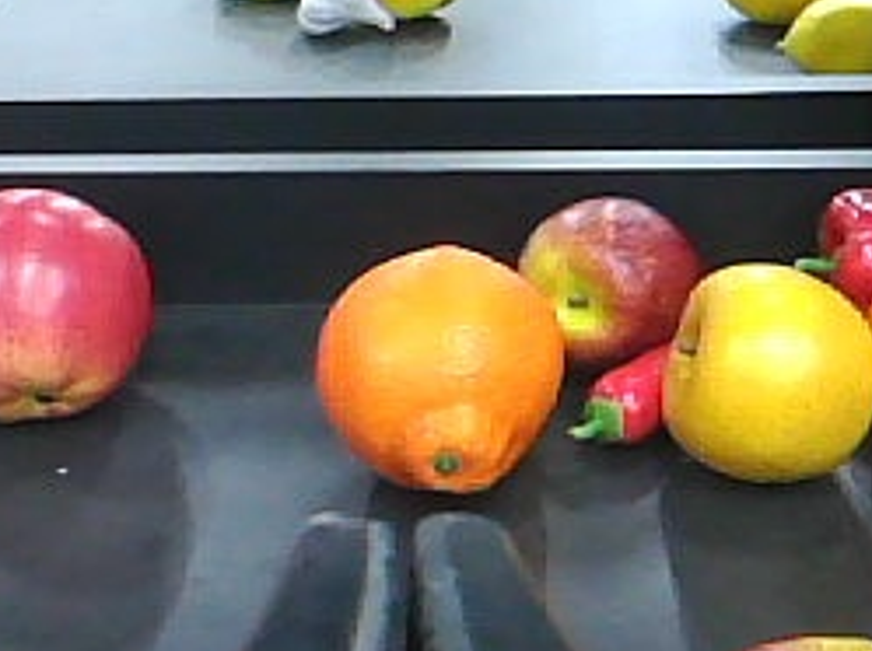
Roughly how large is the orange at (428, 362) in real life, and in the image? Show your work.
Real size ≈ 9.2 cm
Edge pixels: (329, 313), (545, 421)
Apparent size = √((545 − 329)² + (421 − 313)²) = 241 px
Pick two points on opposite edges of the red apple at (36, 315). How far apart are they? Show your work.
Real size ≈ 9.5 cm
Edge pixels: (36, 190), (36, 418)
Apparent size = 418 − 190 = 228 px
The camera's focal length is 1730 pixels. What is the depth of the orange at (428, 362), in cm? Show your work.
Distance = focal length × real size / apparent size = 1730 × 9.2 / 241 = 66.0 cm
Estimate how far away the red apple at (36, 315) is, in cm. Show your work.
Distance = focal length × real size / apparent size = 1730 × 9.5 / 228 = 72.1 cm
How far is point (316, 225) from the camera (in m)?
0.83
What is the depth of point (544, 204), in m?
0.81
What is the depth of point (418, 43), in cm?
122.6
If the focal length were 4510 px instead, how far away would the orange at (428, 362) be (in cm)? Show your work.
Distance = focal length × real size / apparent size = 4510 × 9.2 / 241 = 172.2 cm
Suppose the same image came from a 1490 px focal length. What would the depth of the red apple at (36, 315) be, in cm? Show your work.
Distance = focal length × real size / apparent size = 1490 × 9.5 / 228 = 62.1 cm
